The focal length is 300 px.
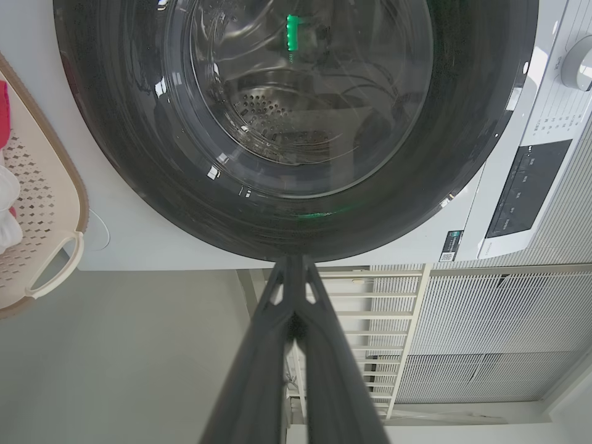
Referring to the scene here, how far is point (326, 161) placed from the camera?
443 mm

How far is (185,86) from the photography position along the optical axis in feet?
1.25

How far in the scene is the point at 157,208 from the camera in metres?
0.41

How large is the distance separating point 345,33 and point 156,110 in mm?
248

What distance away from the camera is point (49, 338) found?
505 mm

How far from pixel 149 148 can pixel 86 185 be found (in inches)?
5.25

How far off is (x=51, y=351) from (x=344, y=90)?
2.155 ft

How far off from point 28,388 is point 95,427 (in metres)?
0.23

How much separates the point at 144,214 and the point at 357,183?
1.050 feet

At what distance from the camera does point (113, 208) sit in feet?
1.47

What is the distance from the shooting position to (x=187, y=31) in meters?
0.35

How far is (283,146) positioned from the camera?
0.45 meters

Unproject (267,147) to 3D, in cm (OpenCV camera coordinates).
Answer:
(-4.1, -11.1, 44.8)

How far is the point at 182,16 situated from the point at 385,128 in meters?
0.28

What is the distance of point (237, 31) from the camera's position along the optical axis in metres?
0.36

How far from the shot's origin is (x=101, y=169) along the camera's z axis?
42.0 centimetres

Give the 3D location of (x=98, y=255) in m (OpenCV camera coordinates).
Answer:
(-0.331, 0.056, 0.492)

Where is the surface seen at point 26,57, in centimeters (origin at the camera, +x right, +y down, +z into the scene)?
(-33.7, -20.7, 35.9)
